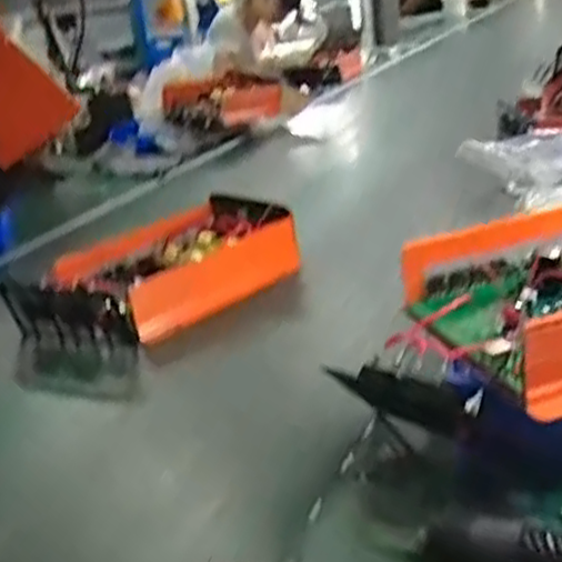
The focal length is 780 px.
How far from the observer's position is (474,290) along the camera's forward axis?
71.1 cm

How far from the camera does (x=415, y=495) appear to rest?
61.2cm

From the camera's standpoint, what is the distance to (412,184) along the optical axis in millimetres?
1491

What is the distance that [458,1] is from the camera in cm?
240.3

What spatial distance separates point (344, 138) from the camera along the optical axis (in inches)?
103.63

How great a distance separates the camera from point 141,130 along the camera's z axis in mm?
1748

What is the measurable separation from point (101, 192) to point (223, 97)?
40.5 centimetres

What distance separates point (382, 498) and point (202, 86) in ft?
4.267

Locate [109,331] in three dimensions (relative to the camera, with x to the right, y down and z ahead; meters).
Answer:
(-0.208, 0.061, 0.949)

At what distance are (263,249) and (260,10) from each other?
117.5 centimetres

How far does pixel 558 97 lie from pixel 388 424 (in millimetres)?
854

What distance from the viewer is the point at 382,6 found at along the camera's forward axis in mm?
2252

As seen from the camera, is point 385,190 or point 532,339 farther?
point 385,190

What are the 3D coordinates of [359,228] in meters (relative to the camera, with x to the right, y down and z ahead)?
(0.159, -0.107, 1.600)

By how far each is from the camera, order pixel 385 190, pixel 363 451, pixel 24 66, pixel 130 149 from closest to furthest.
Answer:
pixel 363 451 → pixel 24 66 → pixel 385 190 → pixel 130 149

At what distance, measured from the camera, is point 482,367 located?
606 millimetres

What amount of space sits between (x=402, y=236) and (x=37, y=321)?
80.5 cm

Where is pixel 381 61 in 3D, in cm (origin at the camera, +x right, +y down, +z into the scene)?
(30.1, -65.6, 235.9)

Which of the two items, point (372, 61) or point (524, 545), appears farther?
point (372, 61)

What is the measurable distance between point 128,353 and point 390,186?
78.0cm

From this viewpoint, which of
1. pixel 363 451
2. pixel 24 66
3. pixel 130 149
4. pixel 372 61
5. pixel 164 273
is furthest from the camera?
pixel 372 61

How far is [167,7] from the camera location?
71.29 inches

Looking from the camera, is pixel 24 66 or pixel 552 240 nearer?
pixel 552 240
